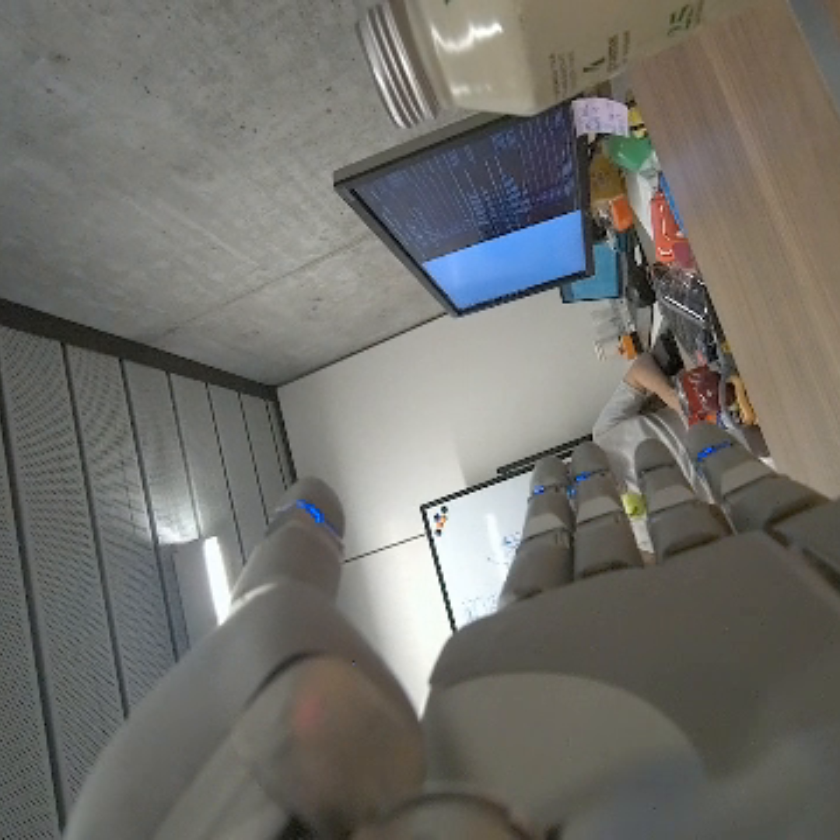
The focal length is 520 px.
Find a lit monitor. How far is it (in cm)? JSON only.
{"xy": [481, 199], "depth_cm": 89.0}
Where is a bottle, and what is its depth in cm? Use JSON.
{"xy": [516, 47], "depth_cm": 16.7}
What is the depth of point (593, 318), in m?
2.223
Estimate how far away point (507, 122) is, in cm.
71.4
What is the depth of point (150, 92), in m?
1.063
